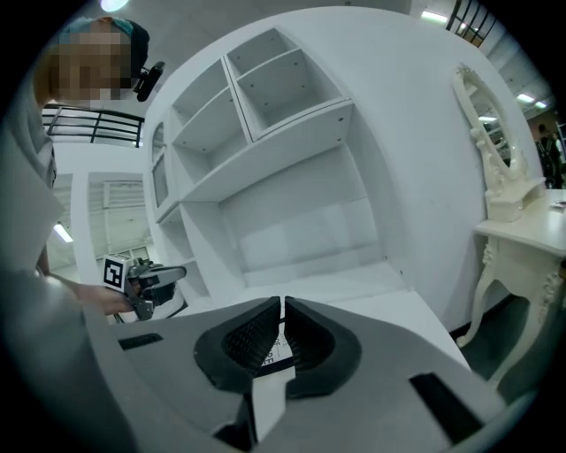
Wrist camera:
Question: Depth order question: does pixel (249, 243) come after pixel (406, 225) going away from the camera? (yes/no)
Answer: yes

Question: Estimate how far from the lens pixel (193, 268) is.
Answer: roughly 68.4 cm

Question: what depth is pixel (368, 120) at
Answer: roughly 23.2 cm

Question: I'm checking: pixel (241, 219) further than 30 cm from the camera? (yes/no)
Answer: yes

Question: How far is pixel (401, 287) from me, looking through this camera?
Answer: roughly 27.9 cm

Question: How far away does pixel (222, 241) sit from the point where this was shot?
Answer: roughly 65.6 cm

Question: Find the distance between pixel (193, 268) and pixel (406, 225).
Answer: roughly 96.0 cm

